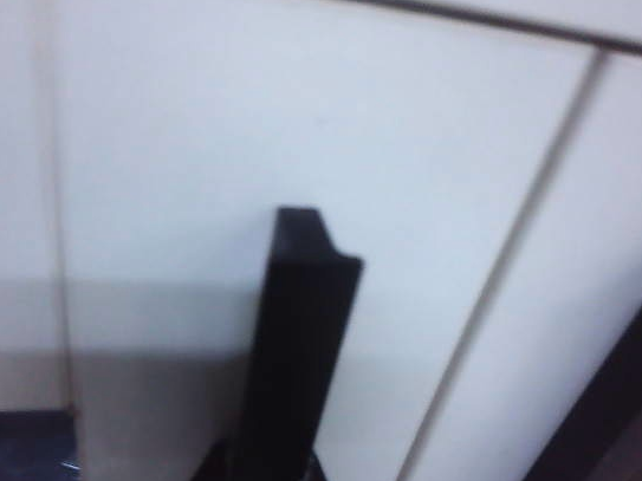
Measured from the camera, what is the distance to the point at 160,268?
8.2cm

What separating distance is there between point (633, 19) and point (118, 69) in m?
0.068

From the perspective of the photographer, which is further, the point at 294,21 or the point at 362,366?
the point at 362,366

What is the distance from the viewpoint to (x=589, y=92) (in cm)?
8.1

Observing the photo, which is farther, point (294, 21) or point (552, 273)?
point (552, 273)

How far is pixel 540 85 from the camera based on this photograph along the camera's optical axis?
7.8 centimetres

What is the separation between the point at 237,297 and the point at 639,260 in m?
0.072

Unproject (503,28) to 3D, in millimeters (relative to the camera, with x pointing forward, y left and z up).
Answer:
(74, -24, 28)

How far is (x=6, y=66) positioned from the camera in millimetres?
65

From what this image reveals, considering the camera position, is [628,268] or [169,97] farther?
[628,268]

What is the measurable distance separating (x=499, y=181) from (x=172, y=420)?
7.1cm

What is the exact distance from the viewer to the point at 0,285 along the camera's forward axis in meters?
0.082

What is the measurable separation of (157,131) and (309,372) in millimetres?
39

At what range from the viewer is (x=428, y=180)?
0.084 meters

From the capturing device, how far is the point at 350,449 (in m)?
0.114

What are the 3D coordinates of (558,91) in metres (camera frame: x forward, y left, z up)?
(0.080, -0.035, 0.022)

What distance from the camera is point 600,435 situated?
110 mm

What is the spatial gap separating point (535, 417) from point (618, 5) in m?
0.084

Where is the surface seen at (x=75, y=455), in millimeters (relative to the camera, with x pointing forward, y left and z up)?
(104, 48, -42)

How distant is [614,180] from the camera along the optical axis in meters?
0.090
